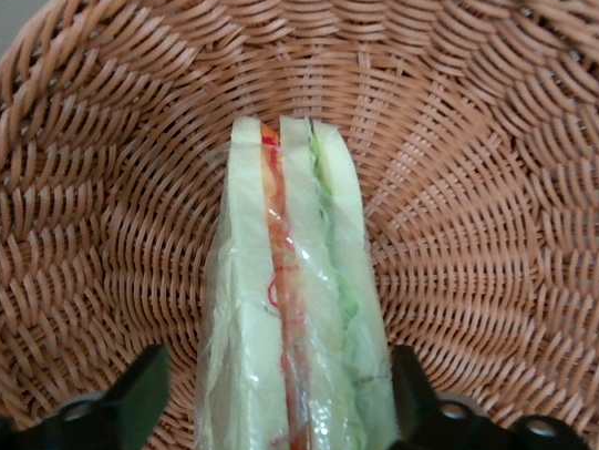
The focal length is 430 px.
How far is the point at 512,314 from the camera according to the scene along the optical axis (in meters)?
0.212

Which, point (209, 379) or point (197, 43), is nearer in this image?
point (209, 379)

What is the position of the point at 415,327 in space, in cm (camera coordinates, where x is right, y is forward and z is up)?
(5.9, 21.4, -5.1)

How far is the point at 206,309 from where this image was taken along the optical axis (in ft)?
0.576

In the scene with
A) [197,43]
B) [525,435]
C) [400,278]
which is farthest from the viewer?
[400,278]

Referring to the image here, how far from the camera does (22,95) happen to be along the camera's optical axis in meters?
0.154

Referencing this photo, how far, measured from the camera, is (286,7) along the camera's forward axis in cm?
16.7

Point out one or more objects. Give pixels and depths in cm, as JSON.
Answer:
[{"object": "sandwich", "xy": [291, 325], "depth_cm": 12.6}]

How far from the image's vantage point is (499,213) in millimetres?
201

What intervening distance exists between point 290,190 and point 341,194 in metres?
0.021

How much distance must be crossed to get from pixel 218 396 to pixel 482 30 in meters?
0.160

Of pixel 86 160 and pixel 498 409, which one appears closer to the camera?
pixel 86 160

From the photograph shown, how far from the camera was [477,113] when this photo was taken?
189mm

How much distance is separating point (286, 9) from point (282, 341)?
0.417 feet

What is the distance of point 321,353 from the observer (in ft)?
0.403

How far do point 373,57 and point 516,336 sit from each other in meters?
0.155

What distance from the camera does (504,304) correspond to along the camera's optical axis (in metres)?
0.210

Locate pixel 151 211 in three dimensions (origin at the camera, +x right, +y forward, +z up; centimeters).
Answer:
(-7.0, 20.6, 0.7)
